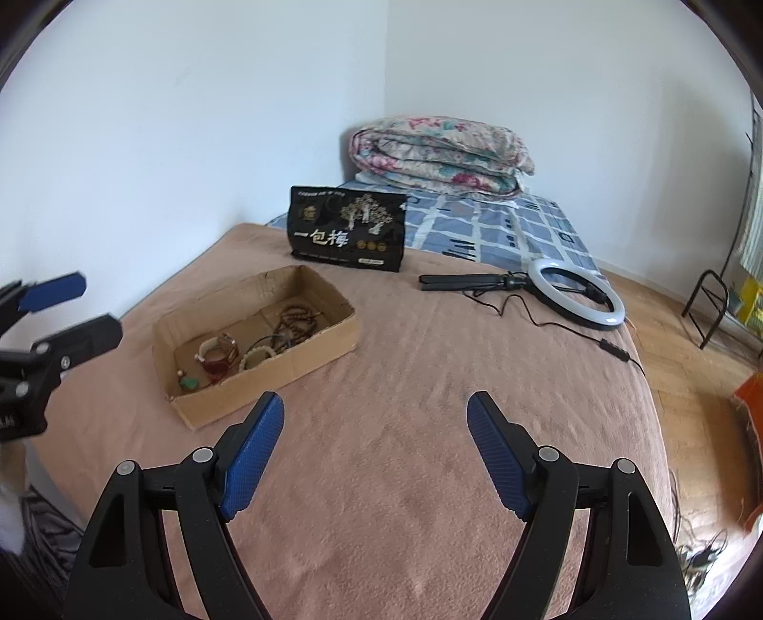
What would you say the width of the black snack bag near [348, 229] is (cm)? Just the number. 14.9
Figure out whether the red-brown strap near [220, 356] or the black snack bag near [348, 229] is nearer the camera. red-brown strap
